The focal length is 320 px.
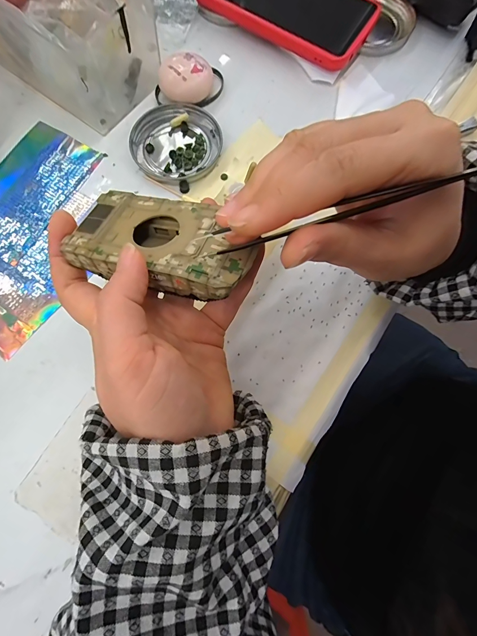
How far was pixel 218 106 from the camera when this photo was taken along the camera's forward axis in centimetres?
31.0

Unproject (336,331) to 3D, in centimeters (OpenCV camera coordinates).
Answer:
(7.5, 1.1, 25.2)

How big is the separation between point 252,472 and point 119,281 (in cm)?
10.0

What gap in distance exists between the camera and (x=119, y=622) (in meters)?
0.121

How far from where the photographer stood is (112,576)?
0.376 feet

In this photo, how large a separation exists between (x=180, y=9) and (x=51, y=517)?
0.465 m

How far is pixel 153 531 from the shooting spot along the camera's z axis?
117 mm

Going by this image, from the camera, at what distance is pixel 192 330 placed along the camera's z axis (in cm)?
17.9

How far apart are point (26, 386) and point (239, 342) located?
0.164 m

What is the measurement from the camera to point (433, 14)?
0.345 meters

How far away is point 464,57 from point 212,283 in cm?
38.4

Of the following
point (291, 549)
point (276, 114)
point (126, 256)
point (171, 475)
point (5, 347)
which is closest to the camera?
point (171, 475)

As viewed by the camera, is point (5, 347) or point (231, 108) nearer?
point (5, 347)

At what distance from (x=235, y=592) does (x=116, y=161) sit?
0.320 metres

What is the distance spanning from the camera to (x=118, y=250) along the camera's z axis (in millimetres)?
157

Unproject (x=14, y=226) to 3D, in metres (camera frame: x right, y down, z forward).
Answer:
(-0.188, -0.076, 0.260)

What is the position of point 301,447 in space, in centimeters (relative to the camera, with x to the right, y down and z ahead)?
(4.4, 9.2, 22.6)

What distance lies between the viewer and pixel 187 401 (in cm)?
13.3

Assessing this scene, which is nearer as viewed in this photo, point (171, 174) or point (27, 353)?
point (27, 353)

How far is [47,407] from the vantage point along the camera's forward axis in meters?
0.225

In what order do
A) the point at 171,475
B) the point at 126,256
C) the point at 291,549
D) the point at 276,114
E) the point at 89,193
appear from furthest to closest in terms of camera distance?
1. the point at 291,549
2. the point at 276,114
3. the point at 89,193
4. the point at 126,256
5. the point at 171,475

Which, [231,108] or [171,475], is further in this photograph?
[231,108]

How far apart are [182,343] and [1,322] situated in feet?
0.550
